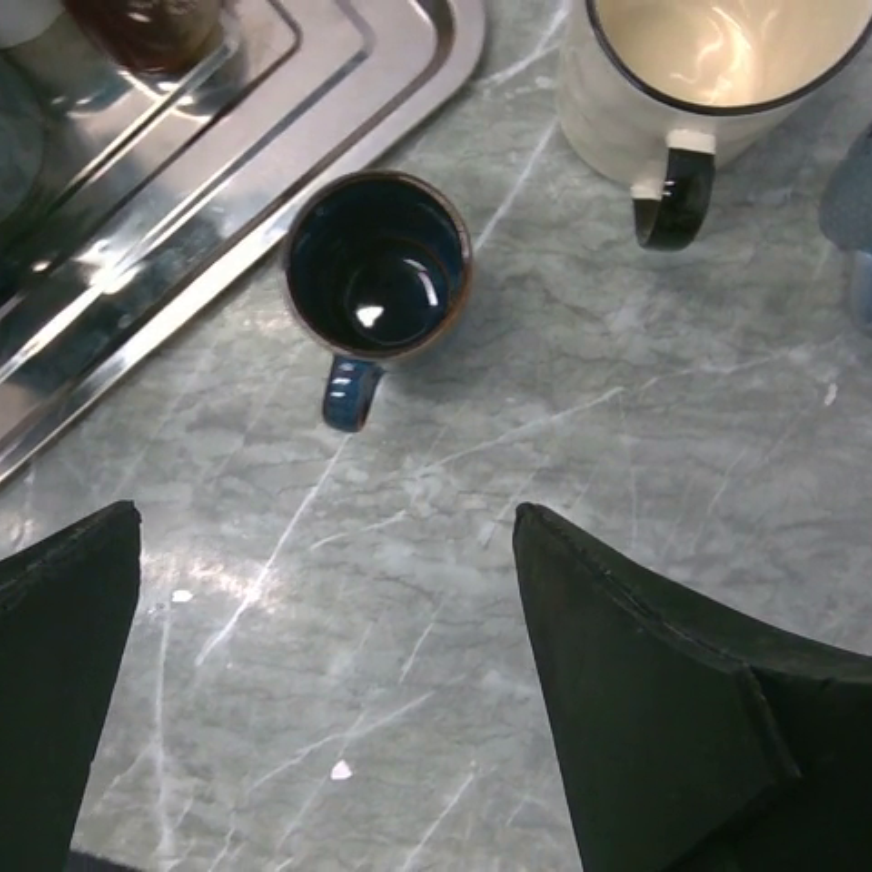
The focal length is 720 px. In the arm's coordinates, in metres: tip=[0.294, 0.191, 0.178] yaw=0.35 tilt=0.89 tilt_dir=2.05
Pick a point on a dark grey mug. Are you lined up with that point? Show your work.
Dark grey mug: at (869, 217)
Spot straight below the gripper: (403, 475)
Offset right in the picture ≈ 0.167 m
Offset up in the picture ≈ 0.096 m
Picture right, in the arm's axes = (cos(yaw), sin(yaw)) = (cos(0.35), sin(0.35)) = (0.939, 0.343)
Picture up, in the arm's axes = (-sin(yaw), cos(yaw)) = (-0.343, 0.939)
Move = offset right × picture right + offset up × picture up = 0.167 × (0.939, 0.343) + 0.096 × (-0.343, 0.939) = (0.124, 0.147) m
Goal = tip + move = (0.294, 0.191) + (0.124, 0.147) = (0.418, 0.338) m
Distance to move = √(0.124² + 0.147²) = 0.192 m
Lined up (within 0.02 m)? 0.192 ≥ 0.02, so no
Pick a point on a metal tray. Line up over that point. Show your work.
Metal tray: at (178, 180)
Spot straight below the gripper: (403, 475)
Offset right in the picture ≈ -0.103 m
Offset up in the picture ≈ 0.133 m
Picture right, in the arm's axes = (cos(yaw), sin(yaw)) = (cos(0.35), sin(0.35)) = (0.939, 0.343)
Picture up, in the arm's axes = (-sin(yaw), cos(yaw)) = (-0.343, 0.939)
Move = offset right × picture right + offset up × picture up = -0.103 × (0.939, 0.343) + 0.133 × (-0.343, 0.939) = (-0.142, 0.090) m
Goal = tip + move = (0.294, 0.191) + (-0.142, 0.090) = (0.152, 0.281) m
Distance to move = √((-0.142)² + 0.090²) = 0.168 m
Lined up to begin with (within 0.02 m)? 0.168 ≥ 0.02, so no
